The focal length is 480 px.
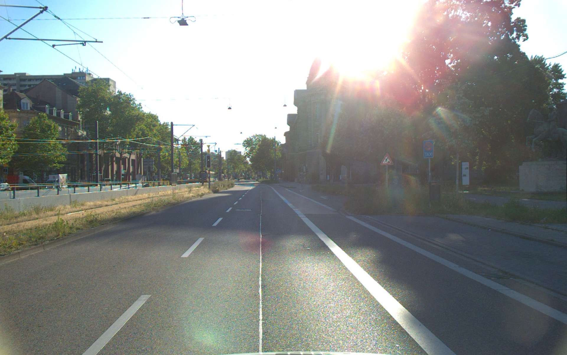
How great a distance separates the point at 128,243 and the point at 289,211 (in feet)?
34.1

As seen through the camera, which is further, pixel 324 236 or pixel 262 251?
pixel 324 236

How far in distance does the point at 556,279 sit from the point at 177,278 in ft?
18.8

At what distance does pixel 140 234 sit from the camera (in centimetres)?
1263

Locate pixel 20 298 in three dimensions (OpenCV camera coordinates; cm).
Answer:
(-336, 148, 599)

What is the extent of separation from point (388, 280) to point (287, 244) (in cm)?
412

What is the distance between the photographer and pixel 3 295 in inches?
241

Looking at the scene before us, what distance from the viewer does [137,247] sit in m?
10.4

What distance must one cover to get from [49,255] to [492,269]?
8.23 meters

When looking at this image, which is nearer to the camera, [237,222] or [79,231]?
[79,231]

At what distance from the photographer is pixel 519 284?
7.04m

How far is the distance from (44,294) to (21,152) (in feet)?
233

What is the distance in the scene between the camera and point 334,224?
1551 cm

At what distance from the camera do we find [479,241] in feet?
36.3

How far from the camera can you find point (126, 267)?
8077 mm

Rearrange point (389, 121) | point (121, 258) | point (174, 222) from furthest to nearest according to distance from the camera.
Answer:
point (389, 121) > point (174, 222) > point (121, 258)

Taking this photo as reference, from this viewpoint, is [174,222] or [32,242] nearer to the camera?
[32,242]

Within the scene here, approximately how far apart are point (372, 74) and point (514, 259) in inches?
1719

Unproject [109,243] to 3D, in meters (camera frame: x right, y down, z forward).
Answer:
(-4.07, 1.50, 10.85)

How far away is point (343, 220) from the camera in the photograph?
17191 millimetres

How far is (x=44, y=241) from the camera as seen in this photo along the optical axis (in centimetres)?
1024

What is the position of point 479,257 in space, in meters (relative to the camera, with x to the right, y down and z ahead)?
(3.69, 1.52, 9.19)

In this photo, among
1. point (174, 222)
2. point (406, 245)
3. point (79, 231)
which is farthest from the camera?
point (174, 222)
